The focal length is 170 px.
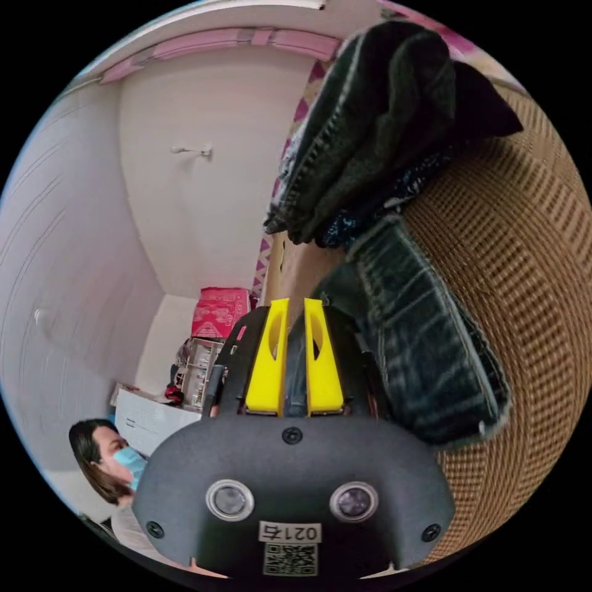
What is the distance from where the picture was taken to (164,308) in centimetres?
293.2

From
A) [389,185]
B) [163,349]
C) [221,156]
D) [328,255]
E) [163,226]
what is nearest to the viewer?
[389,185]

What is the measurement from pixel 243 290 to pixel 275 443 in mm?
3223

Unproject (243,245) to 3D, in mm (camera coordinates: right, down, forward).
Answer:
(-761, -766, 2275)

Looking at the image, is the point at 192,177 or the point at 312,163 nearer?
the point at 312,163

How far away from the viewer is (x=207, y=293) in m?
2.973

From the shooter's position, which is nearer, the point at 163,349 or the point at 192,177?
the point at 192,177

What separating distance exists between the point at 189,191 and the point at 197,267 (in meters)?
1.294

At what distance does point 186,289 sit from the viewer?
296.4 cm

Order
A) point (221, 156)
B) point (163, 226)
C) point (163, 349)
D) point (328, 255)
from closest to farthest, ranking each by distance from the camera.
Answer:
point (328, 255) → point (221, 156) → point (163, 226) → point (163, 349)

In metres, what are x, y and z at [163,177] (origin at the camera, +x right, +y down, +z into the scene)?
(-1.491, -1.360, 1.286)

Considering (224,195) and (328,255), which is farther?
(224,195)

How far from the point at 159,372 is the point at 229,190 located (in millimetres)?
3071

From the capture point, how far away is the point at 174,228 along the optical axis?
1.871 m

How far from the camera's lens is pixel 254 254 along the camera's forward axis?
243.0 centimetres

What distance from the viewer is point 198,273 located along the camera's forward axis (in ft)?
8.714

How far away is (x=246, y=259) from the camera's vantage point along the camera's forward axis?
2.506m

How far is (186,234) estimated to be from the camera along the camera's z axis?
1.989 meters

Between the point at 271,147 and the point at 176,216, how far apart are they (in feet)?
4.650

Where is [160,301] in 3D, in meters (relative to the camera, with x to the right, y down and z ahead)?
(-2.790, 0.004, 2.895)

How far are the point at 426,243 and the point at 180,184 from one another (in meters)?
2.275

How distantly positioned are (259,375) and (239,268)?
279.7cm

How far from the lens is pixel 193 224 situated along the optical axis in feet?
6.174
